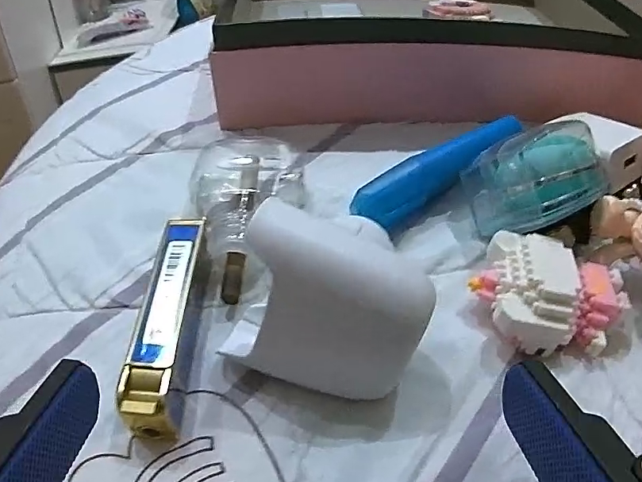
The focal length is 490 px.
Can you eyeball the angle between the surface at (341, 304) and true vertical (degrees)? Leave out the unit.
30
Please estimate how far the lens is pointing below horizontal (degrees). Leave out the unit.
45
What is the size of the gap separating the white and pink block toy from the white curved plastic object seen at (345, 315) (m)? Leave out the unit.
0.03
